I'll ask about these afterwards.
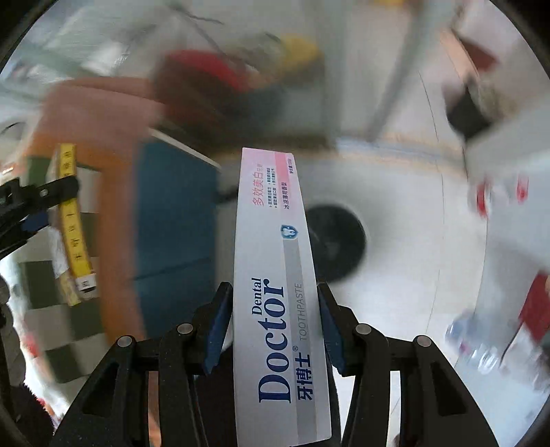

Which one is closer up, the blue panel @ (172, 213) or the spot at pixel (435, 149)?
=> blue panel @ (172, 213)
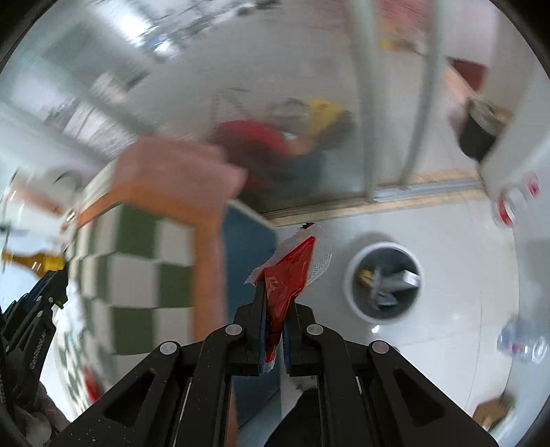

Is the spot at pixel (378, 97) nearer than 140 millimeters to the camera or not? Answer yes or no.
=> no
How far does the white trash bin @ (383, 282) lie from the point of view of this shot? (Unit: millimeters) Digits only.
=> 658
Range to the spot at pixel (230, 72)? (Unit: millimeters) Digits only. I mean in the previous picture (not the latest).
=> 369
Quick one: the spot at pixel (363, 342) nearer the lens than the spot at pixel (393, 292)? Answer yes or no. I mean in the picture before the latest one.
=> yes
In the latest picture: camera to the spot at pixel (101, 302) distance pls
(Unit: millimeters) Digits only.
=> 214
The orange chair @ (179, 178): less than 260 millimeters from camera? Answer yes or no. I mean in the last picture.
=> no
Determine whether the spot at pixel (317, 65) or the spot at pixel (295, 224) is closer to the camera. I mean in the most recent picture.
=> spot at pixel (317, 65)
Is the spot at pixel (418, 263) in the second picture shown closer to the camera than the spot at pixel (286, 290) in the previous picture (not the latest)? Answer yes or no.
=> no
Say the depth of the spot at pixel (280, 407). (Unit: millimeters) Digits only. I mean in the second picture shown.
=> 699
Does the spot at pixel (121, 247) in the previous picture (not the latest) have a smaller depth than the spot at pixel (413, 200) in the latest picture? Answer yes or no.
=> yes
